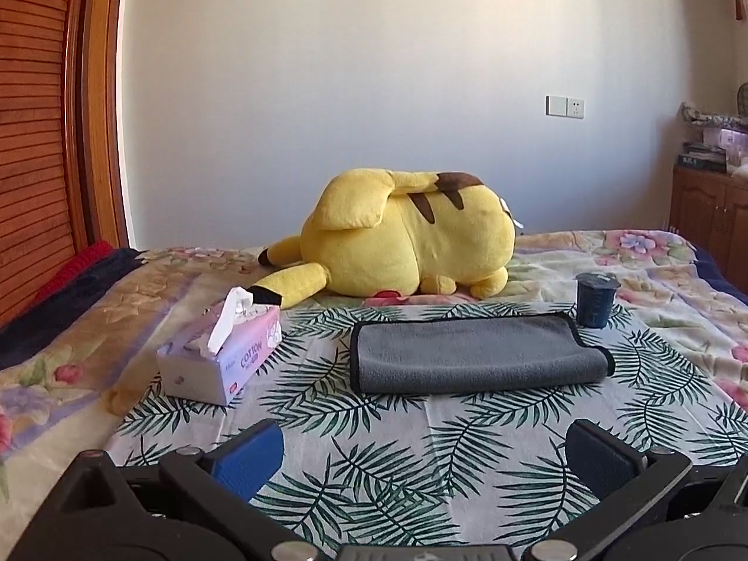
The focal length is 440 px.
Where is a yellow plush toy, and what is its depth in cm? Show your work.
Position in the image: (412, 234)
Endpoints: (386, 169), (391, 292)
Apparent span = √((391 − 386)² + (292 − 169)²) = 123 px
Real span ≈ 21.4 cm
Distance = focal length × real span ÷ apparent span = 440 × 21.4 ÷ 123 = 76.6 cm
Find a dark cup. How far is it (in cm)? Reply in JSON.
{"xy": [595, 300], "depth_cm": 58.7}
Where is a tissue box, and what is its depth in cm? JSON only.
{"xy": [225, 355], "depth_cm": 40.2}
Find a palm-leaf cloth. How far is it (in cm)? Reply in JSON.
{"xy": [412, 479], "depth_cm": 33.2}
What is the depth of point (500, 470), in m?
0.342
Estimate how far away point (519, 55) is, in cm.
149.3
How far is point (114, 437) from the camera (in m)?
0.342
